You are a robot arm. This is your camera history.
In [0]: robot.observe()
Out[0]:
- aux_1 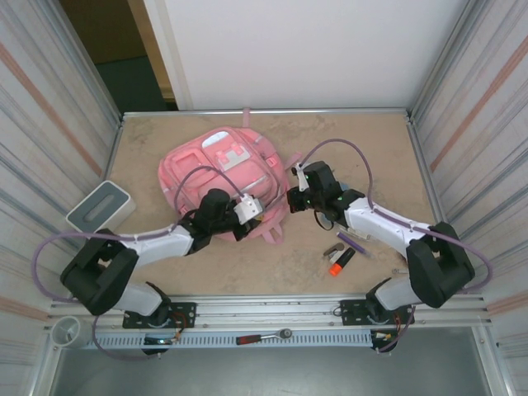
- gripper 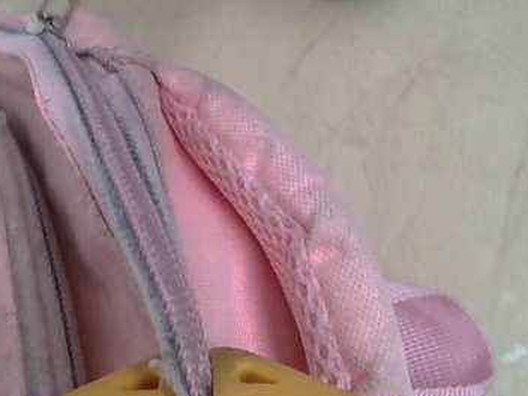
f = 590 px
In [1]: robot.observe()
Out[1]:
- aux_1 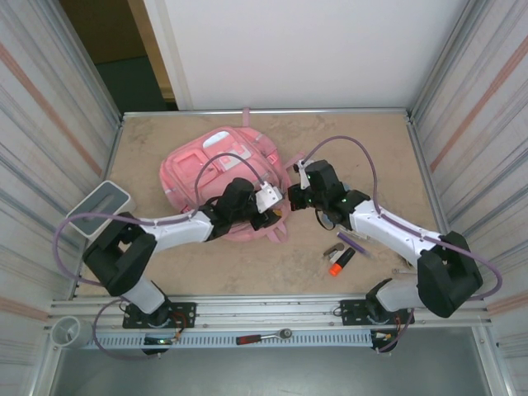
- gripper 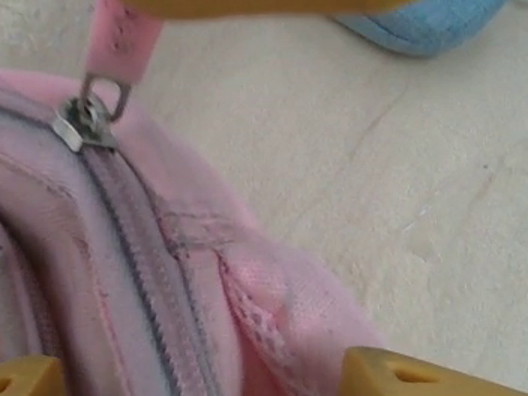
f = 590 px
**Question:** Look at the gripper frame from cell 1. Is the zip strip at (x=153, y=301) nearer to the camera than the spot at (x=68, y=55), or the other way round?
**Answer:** the zip strip at (x=153, y=301)

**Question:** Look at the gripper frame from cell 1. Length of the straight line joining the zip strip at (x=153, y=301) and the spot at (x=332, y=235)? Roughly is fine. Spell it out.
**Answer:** thirteen centimetres

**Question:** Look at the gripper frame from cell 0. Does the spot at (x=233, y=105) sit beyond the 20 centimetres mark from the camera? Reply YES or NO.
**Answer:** NO

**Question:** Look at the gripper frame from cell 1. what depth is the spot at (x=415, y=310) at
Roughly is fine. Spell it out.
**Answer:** nineteen centimetres

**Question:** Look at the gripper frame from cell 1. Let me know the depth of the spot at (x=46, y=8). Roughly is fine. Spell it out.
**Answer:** twenty-six centimetres

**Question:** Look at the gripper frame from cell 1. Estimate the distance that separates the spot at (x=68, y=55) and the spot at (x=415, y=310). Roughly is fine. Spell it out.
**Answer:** seventeen centimetres

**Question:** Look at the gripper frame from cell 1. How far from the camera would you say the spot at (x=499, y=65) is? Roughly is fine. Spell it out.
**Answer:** twenty-four centimetres

